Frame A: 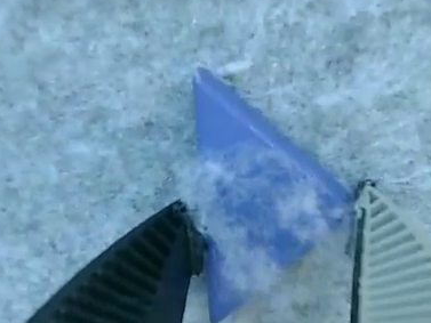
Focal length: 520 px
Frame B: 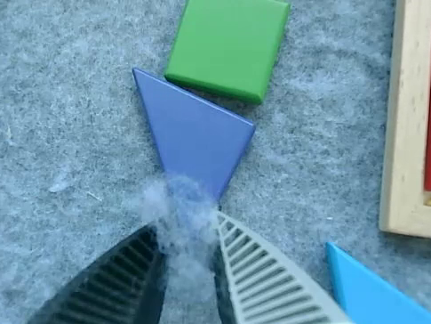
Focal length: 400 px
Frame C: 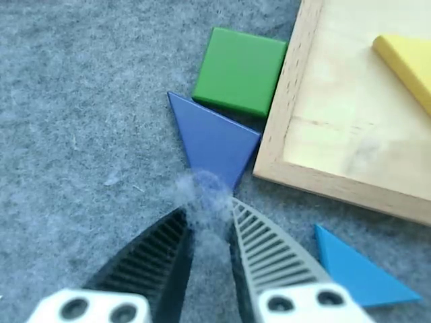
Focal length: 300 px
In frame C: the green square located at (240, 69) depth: 133 mm
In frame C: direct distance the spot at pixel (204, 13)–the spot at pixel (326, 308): 136 mm
